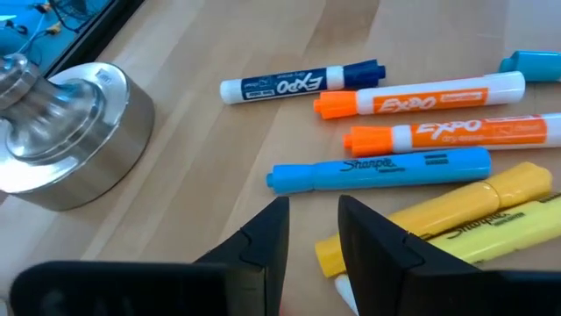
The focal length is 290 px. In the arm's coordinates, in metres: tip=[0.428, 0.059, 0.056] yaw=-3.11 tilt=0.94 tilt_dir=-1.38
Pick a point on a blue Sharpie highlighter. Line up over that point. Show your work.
Blue Sharpie highlighter: at (381, 167)
Going straight down, the gripper lands at: (322, 245)
Offset right in the picture ≈ 0.036 m
Offset up in the picture ≈ 0.039 m
Picture right, in the arm's axes = (cos(yaw), sin(yaw)) = (cos(-3.11), sin(-3.11)) = (-1.000, -0.032)
Picture up, in the arm's axes = (-sin(yaw), cos(yaw)) = (0.032, -1.000)
Move = offset right · picture right + offset up · picture up = 0.036 · (-1.000, -0.032) + 0.039 · (0.032, -1.000) = (-0.035, -0.040) m
Target = tip + move = (0.428, 0.059) + (-0.035, -0.040) = (0.393, 0.019) m
Distance to move = √((-0.035)² + (-0.040)²) = 0.053 m
Lined up before the move (within 0.02 m)? 0.053 ≥ 0.02, so no
